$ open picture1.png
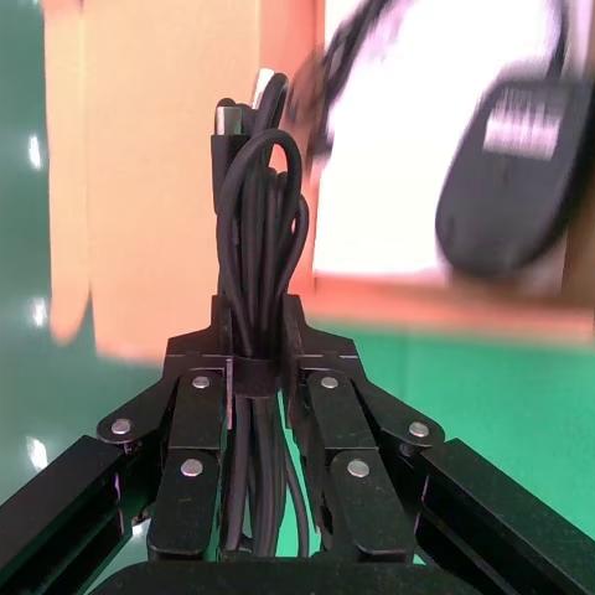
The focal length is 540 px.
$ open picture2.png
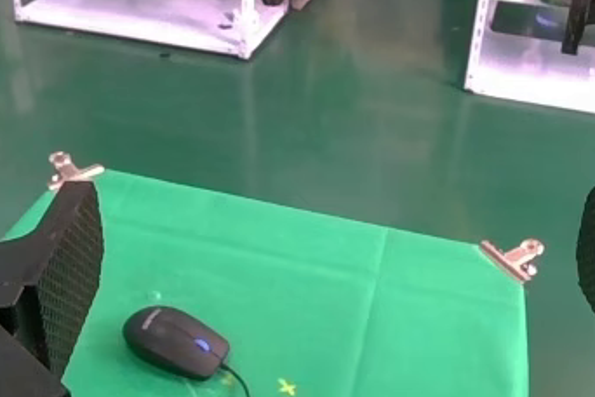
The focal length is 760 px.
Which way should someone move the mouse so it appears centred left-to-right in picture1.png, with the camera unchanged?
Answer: left
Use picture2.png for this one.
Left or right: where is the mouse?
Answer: left
